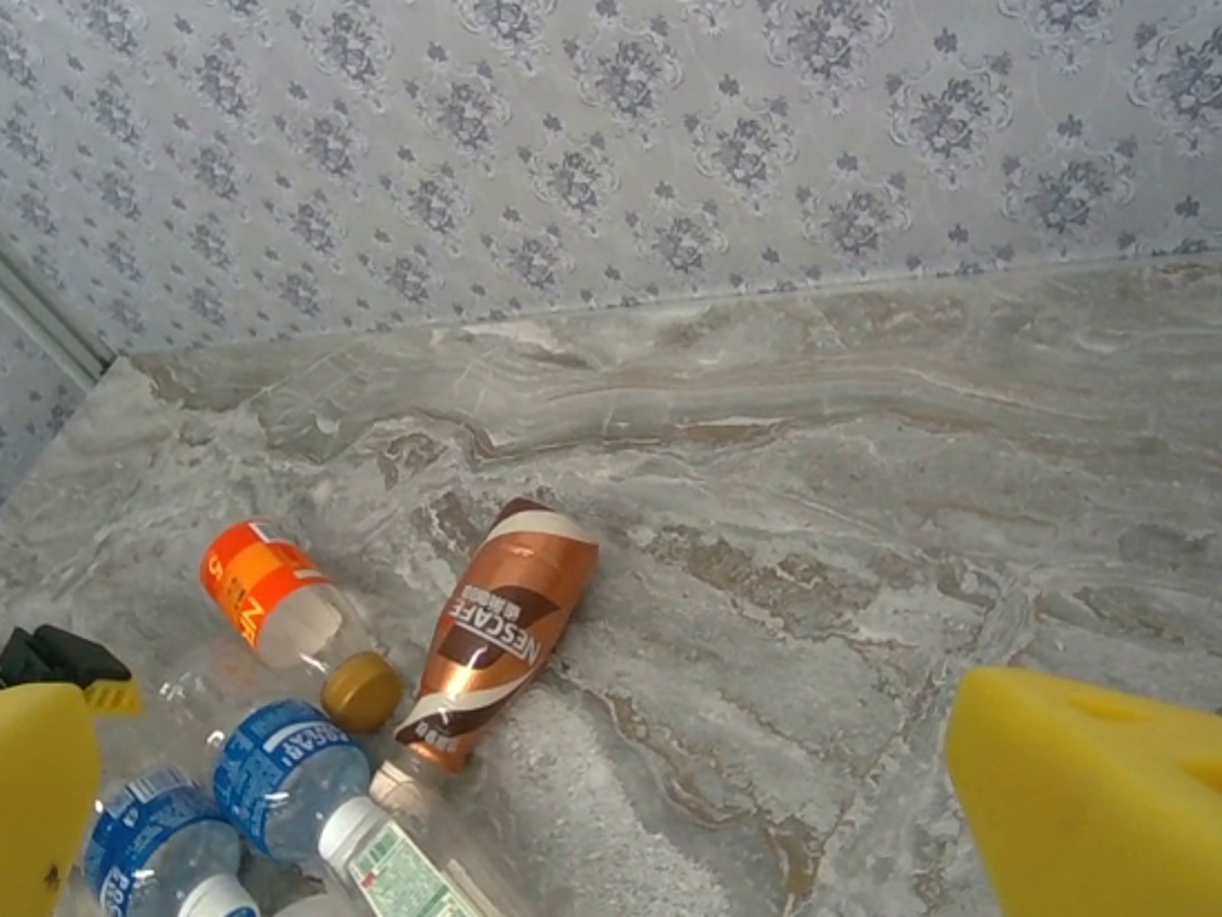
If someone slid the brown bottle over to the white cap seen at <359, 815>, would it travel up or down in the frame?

down

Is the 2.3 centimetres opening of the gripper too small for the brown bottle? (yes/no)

yes

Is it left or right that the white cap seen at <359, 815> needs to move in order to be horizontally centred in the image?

right

